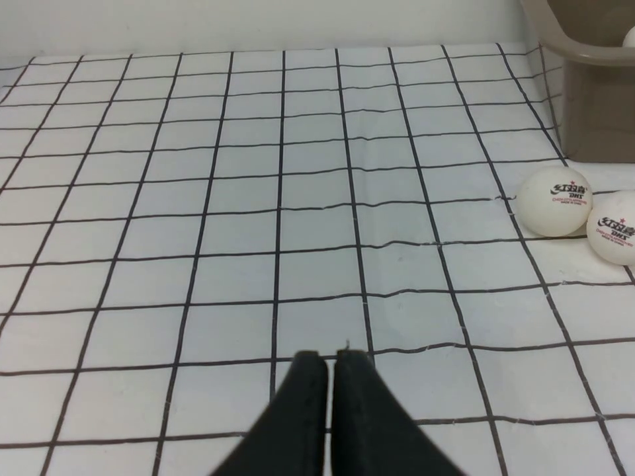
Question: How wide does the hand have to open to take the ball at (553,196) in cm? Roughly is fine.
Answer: Somewhere near 4 cm.

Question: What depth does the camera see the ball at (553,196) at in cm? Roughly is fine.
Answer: Approximately 32 cm.

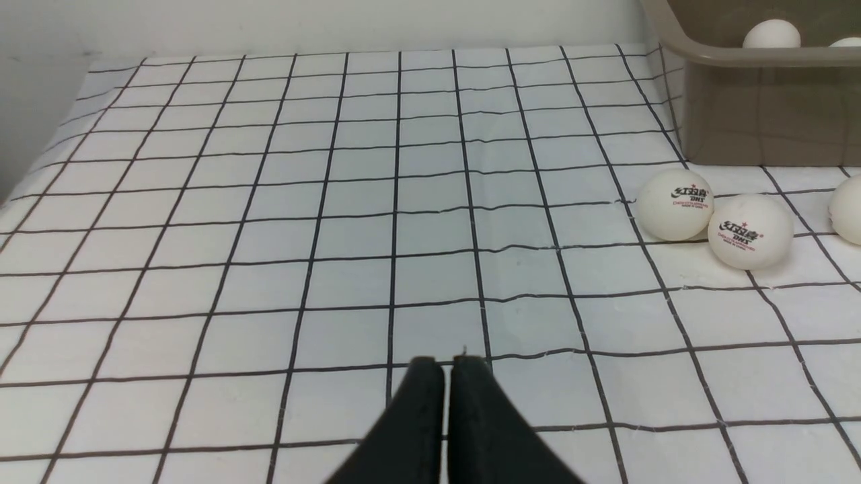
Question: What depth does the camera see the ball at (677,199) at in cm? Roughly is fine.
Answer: Approximately 32 cm.

